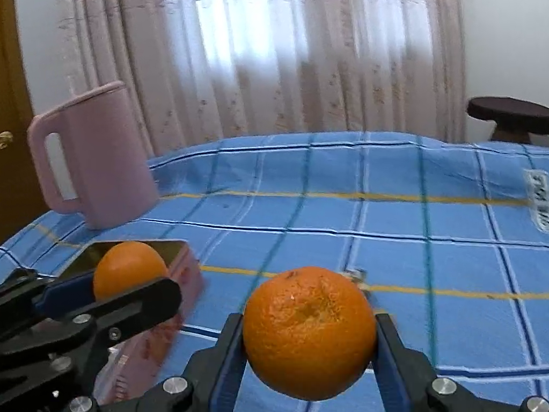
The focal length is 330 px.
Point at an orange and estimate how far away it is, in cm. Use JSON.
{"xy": [309, 338], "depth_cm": 9.3}
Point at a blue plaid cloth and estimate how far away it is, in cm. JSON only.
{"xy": [515, 311], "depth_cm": 22.1}
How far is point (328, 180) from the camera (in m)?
0.435
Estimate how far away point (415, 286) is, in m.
0.270
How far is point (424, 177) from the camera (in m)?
0.390
